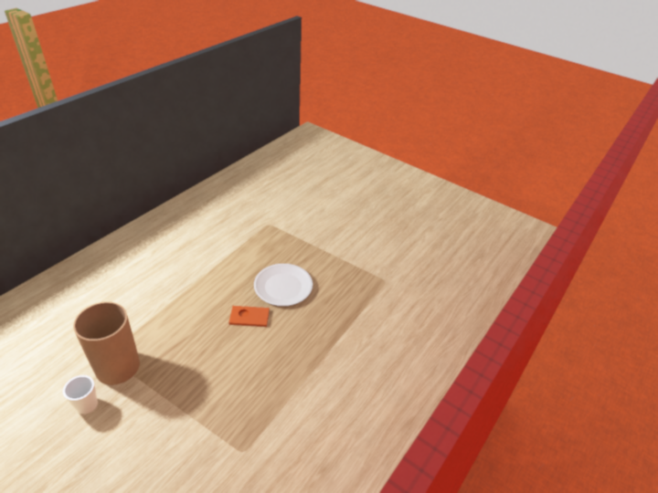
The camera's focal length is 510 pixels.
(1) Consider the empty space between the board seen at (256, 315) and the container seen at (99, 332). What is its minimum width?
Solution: Roughly 19.2 cm
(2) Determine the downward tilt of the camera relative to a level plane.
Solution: Roughly 42°
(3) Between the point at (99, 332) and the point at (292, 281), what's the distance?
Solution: Roughly 43.3 cm
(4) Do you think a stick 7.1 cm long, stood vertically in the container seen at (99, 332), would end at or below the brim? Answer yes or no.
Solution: Yes
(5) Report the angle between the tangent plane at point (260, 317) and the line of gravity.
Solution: Roughly 90°
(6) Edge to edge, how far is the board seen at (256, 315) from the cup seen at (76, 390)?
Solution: Roughly 28.7 cm
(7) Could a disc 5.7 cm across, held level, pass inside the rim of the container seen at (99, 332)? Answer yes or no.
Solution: Yes
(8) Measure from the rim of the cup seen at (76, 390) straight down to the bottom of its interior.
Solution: Roughly 5.5 cm
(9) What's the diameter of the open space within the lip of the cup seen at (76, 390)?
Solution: Roughly 4.6 cm
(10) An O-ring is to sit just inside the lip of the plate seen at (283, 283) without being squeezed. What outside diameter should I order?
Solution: Roughly 12.8 cm
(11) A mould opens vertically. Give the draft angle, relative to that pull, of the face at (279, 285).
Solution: Roughly 90°
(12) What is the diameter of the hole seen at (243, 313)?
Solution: Roughly 2.3 cm
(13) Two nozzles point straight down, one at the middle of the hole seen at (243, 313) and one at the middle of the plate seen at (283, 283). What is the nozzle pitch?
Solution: Roughly 12.2 cm
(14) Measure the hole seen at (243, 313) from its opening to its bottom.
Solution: Roughly 0.7 cm
